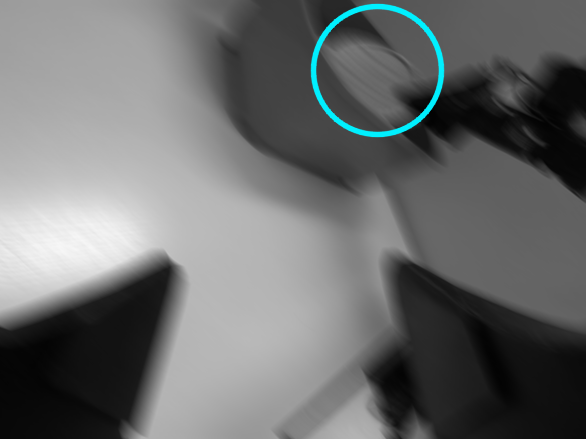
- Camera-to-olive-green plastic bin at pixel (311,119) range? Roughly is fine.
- 46 cm
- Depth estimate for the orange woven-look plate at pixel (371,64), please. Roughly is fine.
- 58 cm
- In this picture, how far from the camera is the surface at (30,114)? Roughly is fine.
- 29 cm
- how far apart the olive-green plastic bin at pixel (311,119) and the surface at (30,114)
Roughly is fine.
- 29 cm
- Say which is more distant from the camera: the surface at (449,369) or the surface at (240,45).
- the surface at (240,45)
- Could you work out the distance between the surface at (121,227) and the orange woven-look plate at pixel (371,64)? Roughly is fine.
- 46 cm
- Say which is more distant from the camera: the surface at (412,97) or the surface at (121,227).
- the surface at (412,97)
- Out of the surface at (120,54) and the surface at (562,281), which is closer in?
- the surface at (120,54)
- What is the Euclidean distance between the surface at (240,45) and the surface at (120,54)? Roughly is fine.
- 18 cm
